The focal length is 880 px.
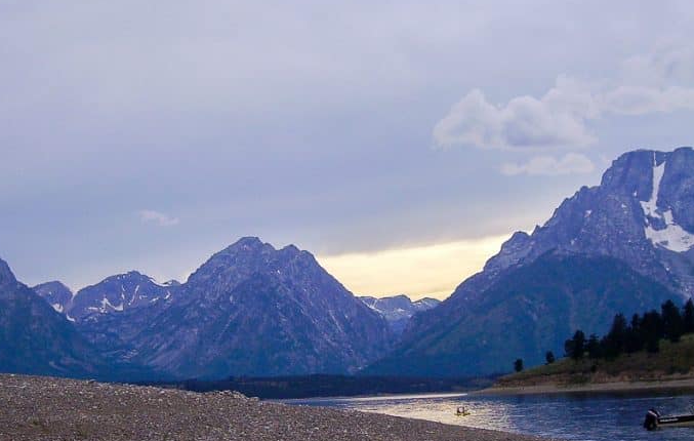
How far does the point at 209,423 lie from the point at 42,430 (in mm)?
7979

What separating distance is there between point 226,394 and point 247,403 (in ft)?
24.2

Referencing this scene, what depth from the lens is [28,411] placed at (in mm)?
34411

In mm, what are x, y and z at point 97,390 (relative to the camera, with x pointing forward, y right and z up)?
(42763, -12134, -8274)

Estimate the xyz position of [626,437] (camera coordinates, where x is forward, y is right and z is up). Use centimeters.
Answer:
(7539, 2404, -1864)

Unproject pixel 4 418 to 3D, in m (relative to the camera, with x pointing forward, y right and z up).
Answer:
(32.76, -12.80, -7.42)

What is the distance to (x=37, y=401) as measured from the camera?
37.1 meters

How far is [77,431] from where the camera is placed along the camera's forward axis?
107 ft

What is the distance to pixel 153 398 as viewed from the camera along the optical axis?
138ft

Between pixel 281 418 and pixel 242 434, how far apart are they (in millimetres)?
5525

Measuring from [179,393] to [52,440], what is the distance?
53.3 feet

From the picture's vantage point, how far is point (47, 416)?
3382 cm

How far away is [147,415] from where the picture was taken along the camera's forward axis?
3727 cm

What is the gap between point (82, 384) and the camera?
46.7m

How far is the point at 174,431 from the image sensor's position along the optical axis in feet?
115

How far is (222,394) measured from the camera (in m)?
52.8

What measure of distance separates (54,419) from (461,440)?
59.8ft
